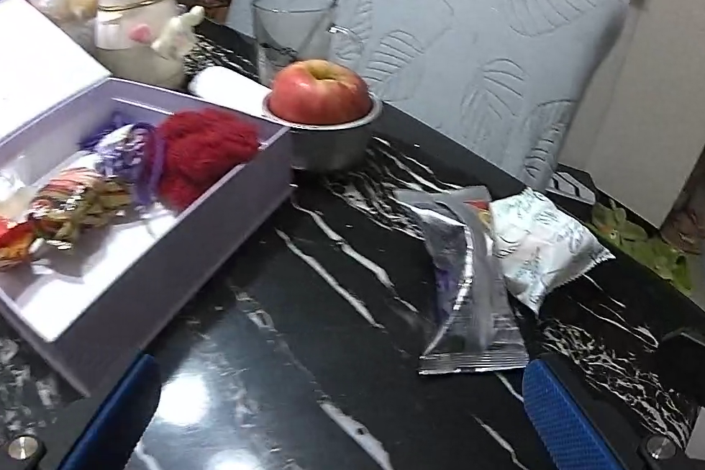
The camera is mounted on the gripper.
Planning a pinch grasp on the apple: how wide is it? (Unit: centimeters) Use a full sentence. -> To grasp the apple, the gripper must open about 7.7 cm.
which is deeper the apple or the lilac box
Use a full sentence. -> Checking the apple against the lilac box, the farther from the camera turns out to be the apple.
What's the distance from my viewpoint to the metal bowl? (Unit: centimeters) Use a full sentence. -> Along the camera's viewing axis, the metal bowl is 33.7 cm out.
